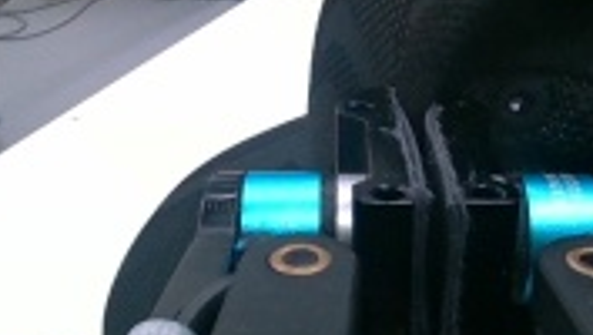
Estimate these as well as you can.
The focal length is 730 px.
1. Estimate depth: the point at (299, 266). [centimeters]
7.8 cm
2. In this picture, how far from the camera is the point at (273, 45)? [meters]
0.631 m
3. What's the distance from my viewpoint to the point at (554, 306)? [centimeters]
7.1 cm
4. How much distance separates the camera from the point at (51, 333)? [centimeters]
37.0 cm
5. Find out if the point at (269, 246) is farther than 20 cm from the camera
no
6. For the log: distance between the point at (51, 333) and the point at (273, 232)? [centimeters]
31.2 cm
